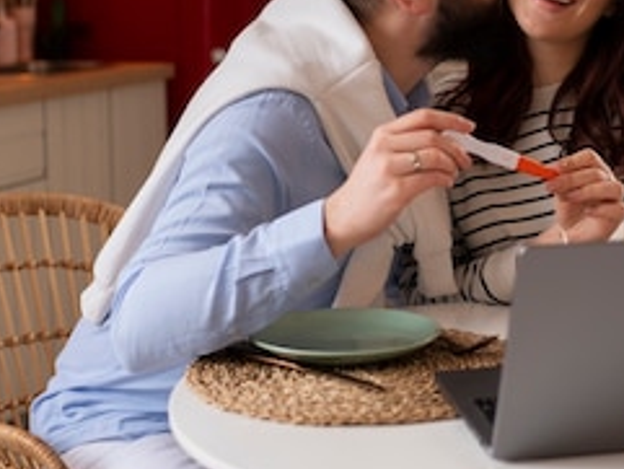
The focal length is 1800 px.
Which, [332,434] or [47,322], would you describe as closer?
[332,434]

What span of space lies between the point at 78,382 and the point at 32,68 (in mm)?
2106

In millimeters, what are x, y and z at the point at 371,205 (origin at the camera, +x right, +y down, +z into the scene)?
(58, -28, 1768)

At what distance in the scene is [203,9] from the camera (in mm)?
4410

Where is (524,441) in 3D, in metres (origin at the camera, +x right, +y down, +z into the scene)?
(0.18, 0.18, 1.52)

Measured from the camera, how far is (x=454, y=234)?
2343 millimetres

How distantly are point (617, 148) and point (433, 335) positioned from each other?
0.54m

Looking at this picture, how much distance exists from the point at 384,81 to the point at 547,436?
74 centimetres

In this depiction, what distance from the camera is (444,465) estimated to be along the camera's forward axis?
60.5 inches

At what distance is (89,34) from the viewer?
4.54 meters

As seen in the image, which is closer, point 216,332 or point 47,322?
point 216,332

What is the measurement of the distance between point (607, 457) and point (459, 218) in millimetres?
819

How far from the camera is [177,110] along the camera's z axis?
4.52 meters

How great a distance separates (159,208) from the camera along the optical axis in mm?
2042

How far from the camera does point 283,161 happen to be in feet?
6.63

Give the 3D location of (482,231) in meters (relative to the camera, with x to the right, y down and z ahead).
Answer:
(0.22, 0.00, 2.31)

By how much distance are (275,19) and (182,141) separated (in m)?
0.22

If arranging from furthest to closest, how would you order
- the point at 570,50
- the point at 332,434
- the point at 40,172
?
the point at 40,172 > the point at 570,50 > the point at 332,434

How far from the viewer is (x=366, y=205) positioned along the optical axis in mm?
1772

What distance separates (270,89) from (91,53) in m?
2.58

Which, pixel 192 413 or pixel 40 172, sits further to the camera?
pixel 40 172

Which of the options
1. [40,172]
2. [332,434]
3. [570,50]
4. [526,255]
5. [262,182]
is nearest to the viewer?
[526,255]

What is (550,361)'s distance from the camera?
4.75 ft
